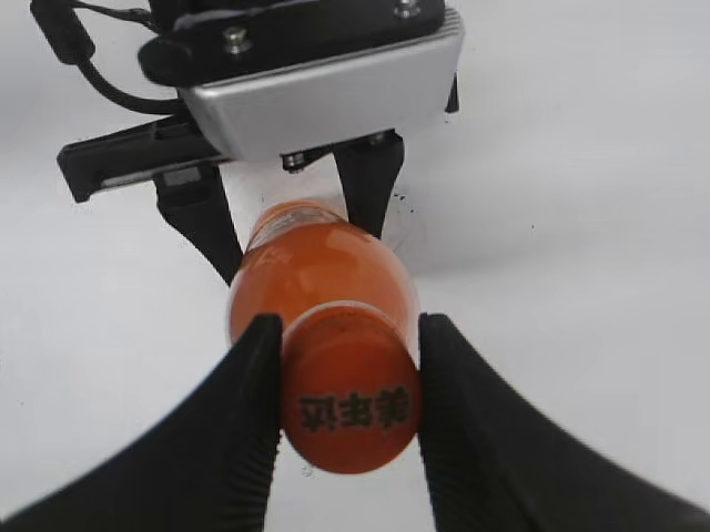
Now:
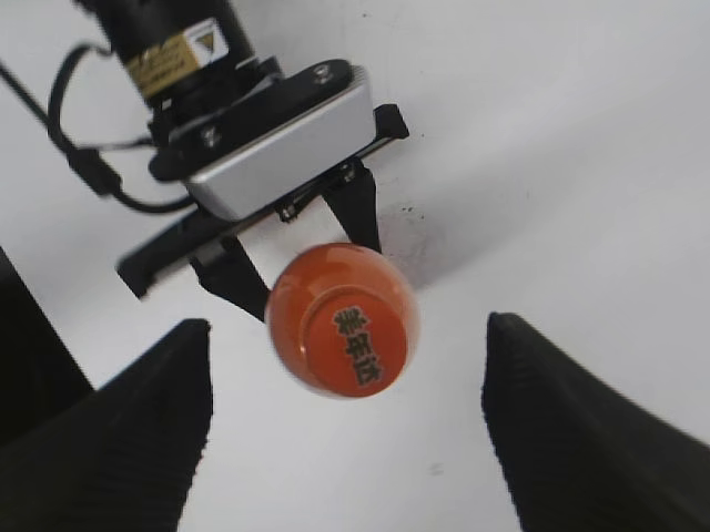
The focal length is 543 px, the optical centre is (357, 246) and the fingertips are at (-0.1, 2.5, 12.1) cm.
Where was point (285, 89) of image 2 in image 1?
[350, 9]
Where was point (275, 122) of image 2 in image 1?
[328, 51]
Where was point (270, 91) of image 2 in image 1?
[326, 5]
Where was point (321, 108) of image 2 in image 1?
[392, 50]
